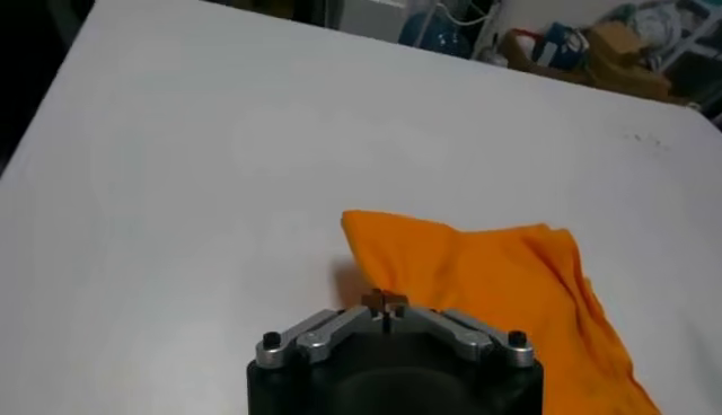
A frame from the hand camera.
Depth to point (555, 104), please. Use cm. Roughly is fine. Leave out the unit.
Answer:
65
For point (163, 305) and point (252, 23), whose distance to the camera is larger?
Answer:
point (252, 23)
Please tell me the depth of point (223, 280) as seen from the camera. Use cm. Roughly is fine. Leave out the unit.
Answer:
28
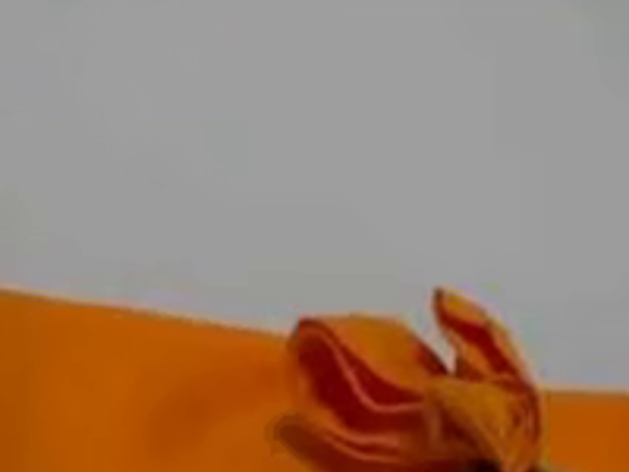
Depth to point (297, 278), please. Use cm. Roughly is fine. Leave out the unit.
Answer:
37
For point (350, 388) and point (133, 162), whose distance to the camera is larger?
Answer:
point (133, 162)
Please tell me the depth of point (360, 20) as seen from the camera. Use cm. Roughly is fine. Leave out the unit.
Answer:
49
